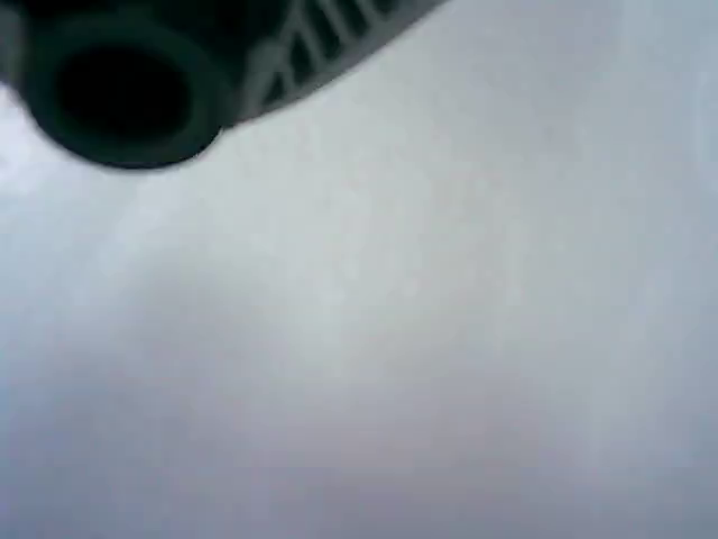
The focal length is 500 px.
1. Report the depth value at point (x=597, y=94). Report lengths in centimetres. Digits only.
14.4
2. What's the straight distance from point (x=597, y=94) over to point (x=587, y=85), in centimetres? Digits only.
0.4
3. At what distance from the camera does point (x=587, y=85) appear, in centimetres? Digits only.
14.3
